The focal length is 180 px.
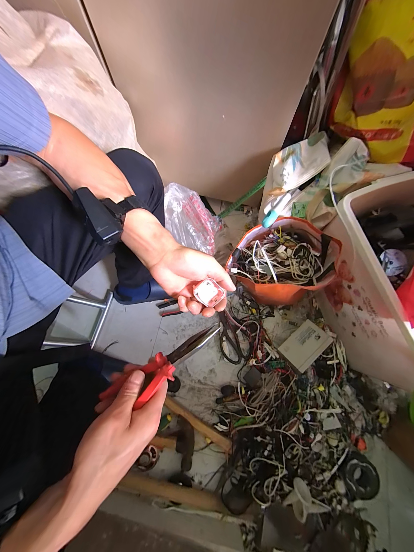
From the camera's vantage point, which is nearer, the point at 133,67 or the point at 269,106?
the point at 269,106

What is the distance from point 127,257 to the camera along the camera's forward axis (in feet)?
1.592

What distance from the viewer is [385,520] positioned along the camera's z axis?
20.29 inches

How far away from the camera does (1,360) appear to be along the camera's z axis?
293 millimetres

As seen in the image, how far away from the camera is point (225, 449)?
1.793ft

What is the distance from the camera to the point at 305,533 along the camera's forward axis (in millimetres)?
484

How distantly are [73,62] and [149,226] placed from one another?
0.368 metres

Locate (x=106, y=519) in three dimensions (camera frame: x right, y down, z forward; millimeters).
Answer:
(-239, 579, 424)

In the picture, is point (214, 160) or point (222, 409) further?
point (214, 160)

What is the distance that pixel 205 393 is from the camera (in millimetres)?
602

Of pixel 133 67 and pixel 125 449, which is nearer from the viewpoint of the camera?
pixel 125 449

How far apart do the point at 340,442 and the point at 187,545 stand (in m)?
0.497

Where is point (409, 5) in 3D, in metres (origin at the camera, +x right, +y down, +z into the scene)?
(0.435, -0.582, 0.395)

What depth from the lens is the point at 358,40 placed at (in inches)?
18.10

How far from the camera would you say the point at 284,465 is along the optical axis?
476 millimetres

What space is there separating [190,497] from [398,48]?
1.216 meters

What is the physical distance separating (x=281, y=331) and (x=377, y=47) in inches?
30.62

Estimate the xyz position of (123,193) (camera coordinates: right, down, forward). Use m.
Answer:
(-0.123, -0.122, 0.271)

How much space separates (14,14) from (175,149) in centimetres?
39.4

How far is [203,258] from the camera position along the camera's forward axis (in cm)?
26.2

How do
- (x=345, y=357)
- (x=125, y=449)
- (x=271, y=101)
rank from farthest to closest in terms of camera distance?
(x=345, y=357)
(x=271, y=101)
(x=125, y=449)

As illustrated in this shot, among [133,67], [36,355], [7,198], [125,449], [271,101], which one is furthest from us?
[133,67]

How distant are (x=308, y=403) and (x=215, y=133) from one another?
91.6 cm
